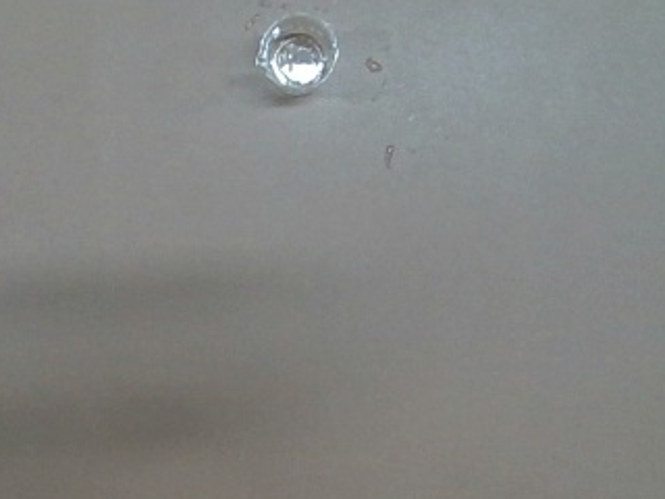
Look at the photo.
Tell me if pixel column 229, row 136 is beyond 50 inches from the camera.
No.

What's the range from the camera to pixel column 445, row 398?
23.9 inches.

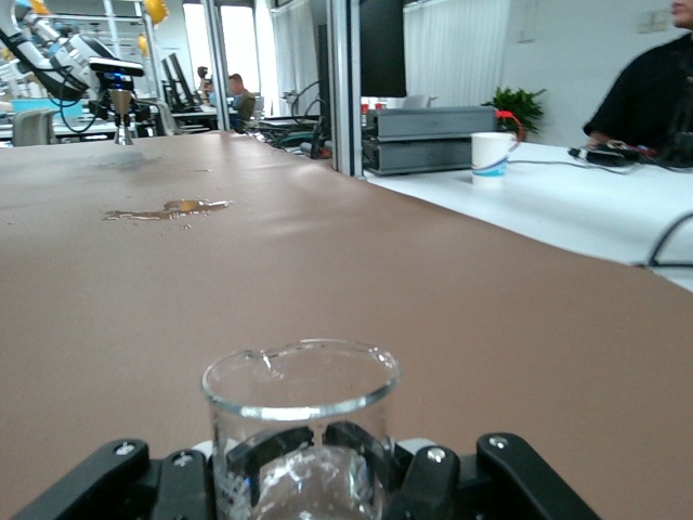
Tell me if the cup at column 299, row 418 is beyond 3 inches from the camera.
Yes.

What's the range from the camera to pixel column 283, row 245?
17.8 inches.

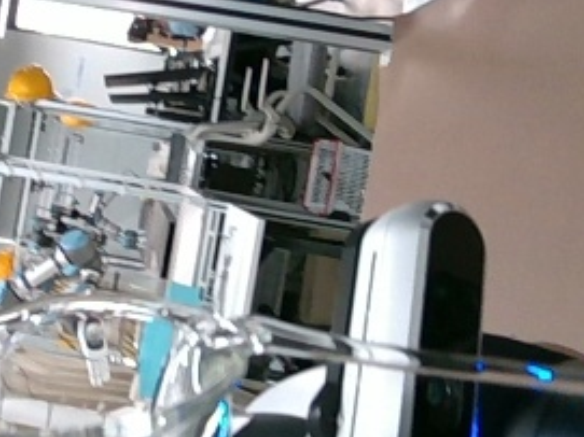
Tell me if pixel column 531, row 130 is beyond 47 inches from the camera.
No.

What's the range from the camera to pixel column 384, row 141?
48.1 inches.

